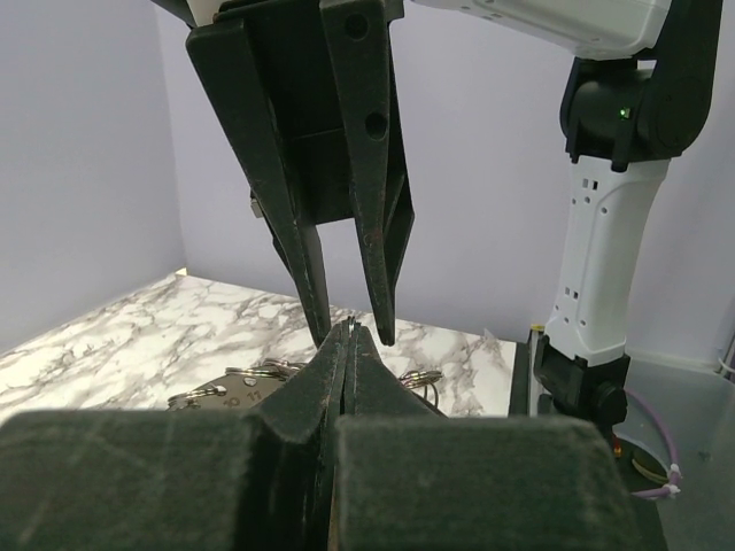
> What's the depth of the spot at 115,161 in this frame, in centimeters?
About 78.7 centimeters
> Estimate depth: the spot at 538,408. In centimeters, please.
About 59.9 centimeters
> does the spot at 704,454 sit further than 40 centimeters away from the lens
Yes
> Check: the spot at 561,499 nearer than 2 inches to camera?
Yes
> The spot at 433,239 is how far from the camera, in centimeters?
About 80.1 centimeters
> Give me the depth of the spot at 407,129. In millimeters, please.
About 746 millimeters
